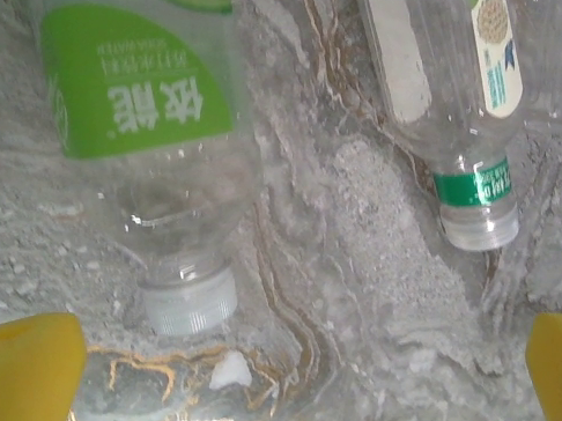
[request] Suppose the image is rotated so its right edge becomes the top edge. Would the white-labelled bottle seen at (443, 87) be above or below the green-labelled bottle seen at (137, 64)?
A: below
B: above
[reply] B
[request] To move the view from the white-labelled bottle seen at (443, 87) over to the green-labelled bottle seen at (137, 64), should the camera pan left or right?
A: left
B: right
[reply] A
